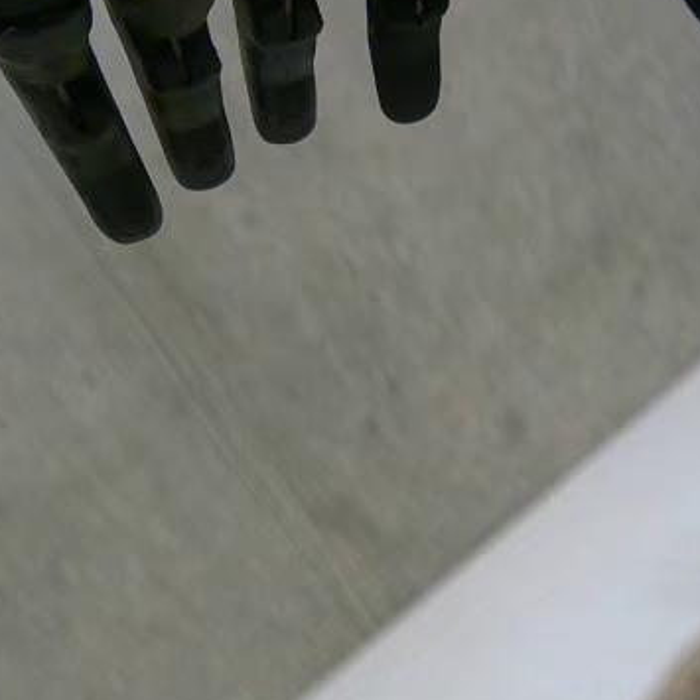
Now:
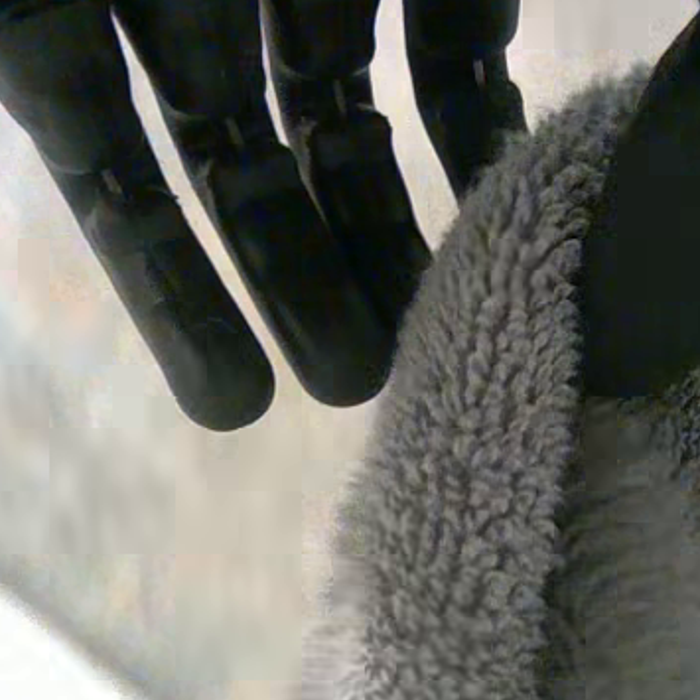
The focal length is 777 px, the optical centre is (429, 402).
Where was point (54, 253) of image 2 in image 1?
out of view
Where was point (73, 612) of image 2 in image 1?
out of view
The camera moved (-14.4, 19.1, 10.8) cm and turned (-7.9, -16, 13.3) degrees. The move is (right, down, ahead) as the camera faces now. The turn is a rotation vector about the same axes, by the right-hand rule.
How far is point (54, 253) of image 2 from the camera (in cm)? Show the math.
Match in image 1: out of view, so can't triangulate
Estimated depth ≈ 50.7 cm
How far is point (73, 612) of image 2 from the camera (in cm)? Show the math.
Match in image 1: out of view, so can't triangulate
Estimated depth ≈ 51.5 cm
